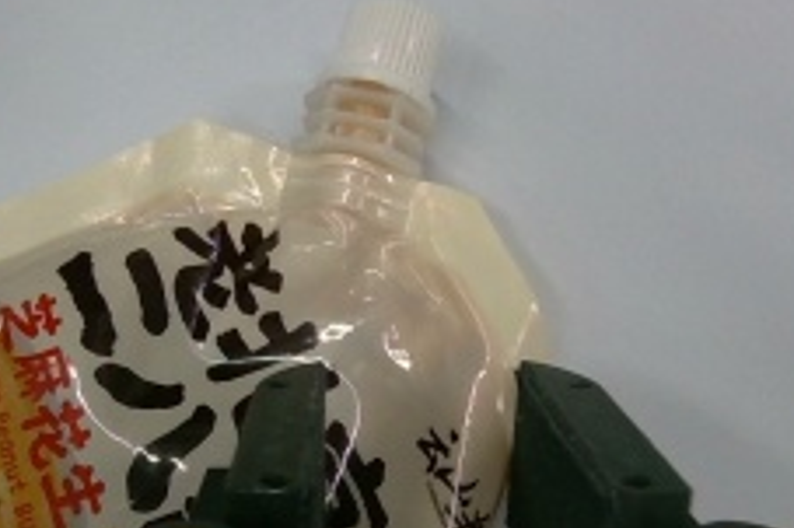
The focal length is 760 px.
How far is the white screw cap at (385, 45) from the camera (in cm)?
12.4
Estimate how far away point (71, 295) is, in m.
0.12
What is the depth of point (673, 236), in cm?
12.5
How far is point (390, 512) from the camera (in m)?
0.11
